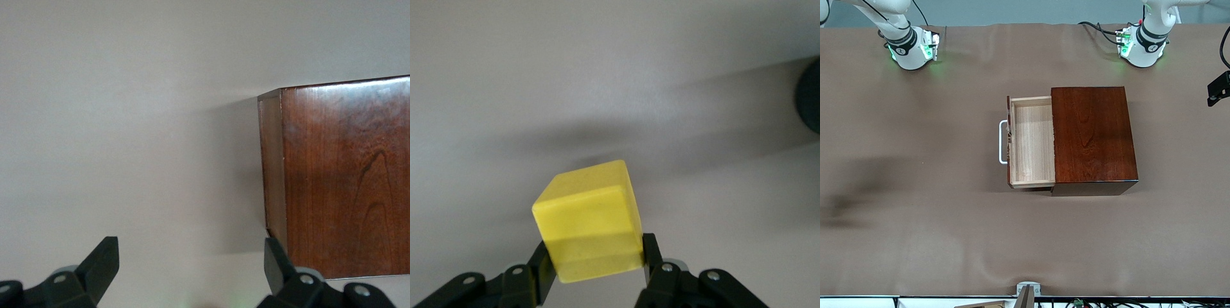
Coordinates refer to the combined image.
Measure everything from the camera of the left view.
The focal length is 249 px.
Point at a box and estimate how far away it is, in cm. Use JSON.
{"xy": [339, 176], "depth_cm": 41.0}
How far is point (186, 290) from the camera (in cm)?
69.6
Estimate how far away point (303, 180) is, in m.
0.414
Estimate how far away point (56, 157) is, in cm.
64.1
